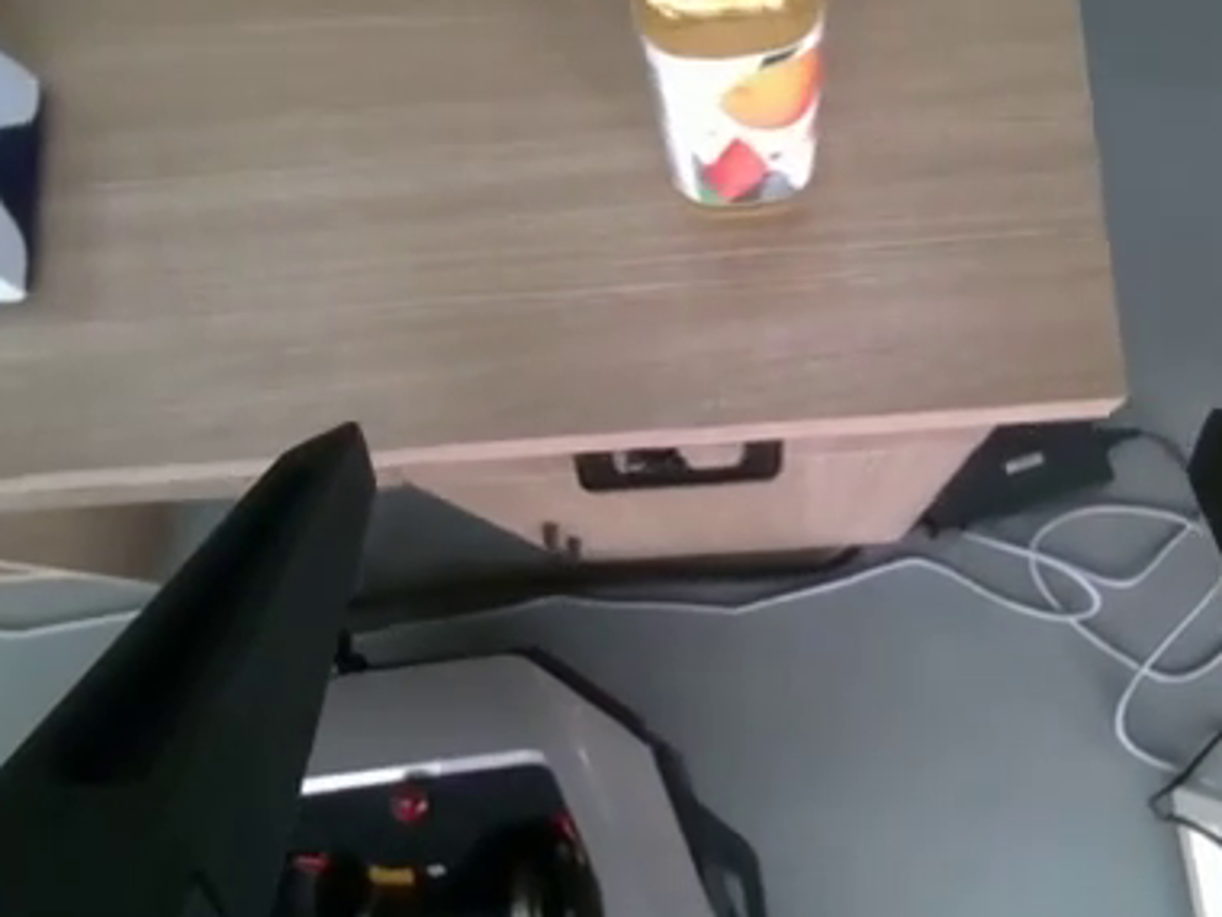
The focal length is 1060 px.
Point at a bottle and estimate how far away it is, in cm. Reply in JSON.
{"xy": [731, 1], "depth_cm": 32.3}
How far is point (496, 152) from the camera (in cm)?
45.6
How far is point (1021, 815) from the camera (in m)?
1.069
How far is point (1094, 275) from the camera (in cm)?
43.2
